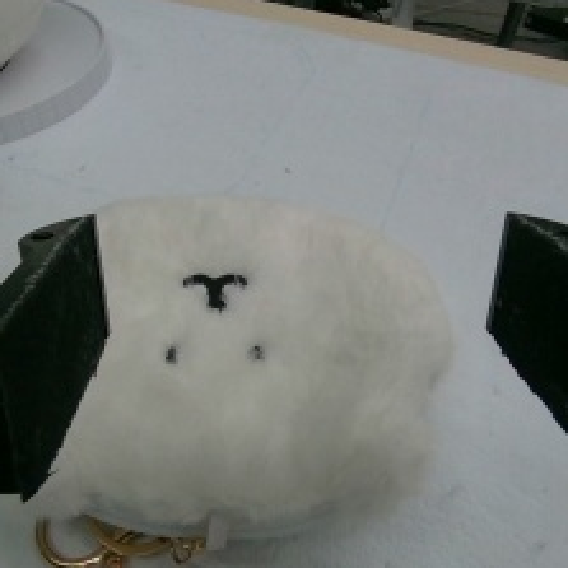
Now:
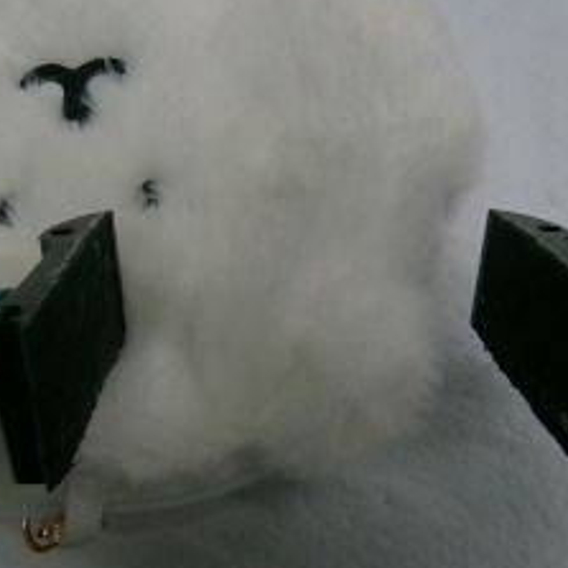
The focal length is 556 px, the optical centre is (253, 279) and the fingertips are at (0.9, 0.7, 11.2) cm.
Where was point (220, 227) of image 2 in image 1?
[302, 376]
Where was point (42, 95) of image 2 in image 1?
[196, 292]
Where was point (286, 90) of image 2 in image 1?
[341, 302]
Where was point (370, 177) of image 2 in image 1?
[398, 357]
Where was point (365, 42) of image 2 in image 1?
[389, 283]
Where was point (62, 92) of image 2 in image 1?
[207, 291]
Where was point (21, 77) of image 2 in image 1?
[184, 280]
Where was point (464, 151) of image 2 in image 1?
[444, 355]
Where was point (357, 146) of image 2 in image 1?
[387, 339]
